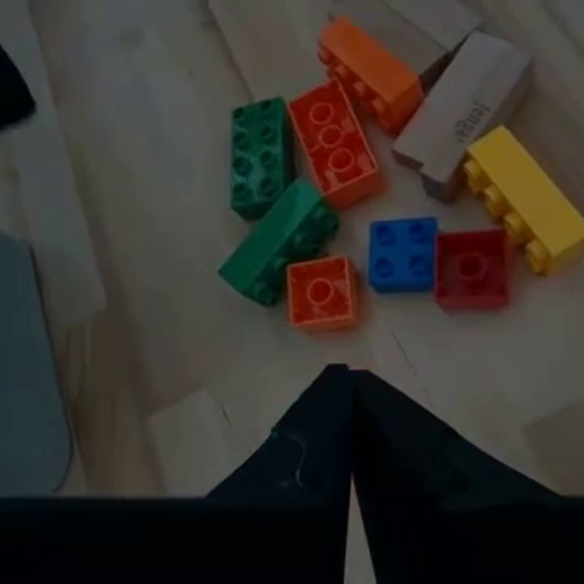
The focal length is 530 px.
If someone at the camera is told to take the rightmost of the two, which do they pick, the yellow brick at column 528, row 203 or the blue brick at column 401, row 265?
the yellow brick

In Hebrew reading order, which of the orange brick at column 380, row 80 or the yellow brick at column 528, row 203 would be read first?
the yellow brick

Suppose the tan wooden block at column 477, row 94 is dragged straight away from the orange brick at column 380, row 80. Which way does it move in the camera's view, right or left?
right

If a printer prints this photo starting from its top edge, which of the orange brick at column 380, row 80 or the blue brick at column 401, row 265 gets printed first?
the orange brick

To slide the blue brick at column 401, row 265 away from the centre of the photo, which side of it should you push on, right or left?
left

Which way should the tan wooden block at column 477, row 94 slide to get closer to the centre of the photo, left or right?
left

